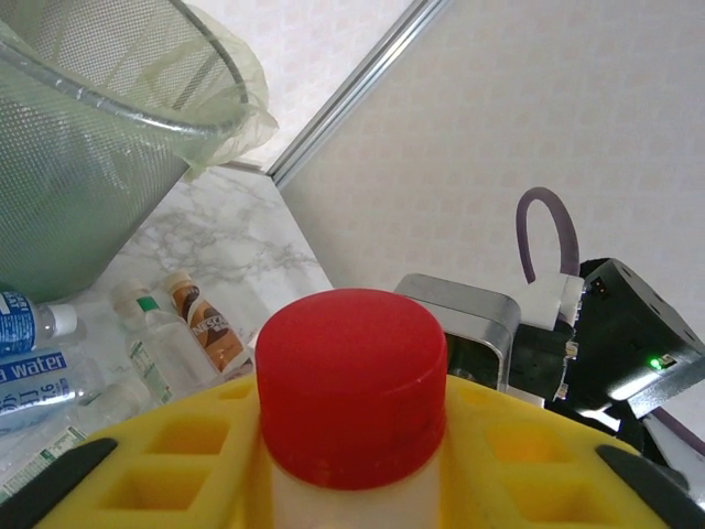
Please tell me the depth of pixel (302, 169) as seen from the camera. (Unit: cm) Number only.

98.5

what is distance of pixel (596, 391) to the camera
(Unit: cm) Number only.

20.1

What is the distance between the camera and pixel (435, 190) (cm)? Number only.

80.7

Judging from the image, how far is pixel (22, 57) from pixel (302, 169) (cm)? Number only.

75.2

